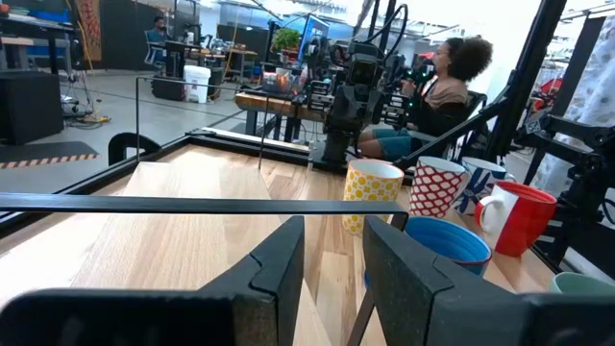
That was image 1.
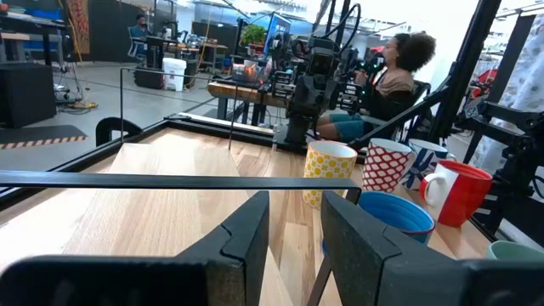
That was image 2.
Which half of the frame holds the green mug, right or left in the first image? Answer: right
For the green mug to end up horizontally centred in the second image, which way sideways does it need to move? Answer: left
